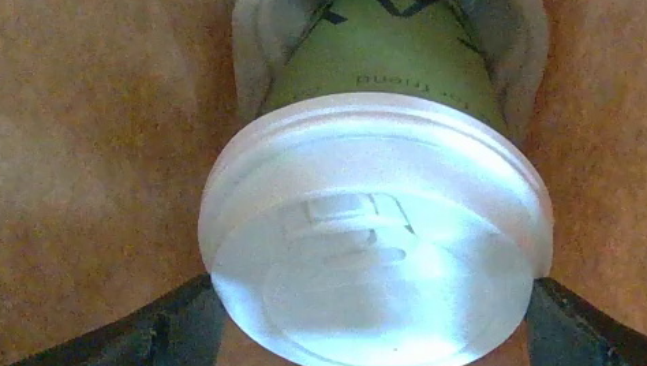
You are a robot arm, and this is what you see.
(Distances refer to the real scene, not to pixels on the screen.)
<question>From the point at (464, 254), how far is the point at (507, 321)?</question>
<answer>2.5 cm</answer>
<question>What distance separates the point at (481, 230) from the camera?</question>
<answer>12.2 cm</answer>
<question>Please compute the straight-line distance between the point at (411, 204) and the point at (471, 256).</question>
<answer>1.9 cm</answer>
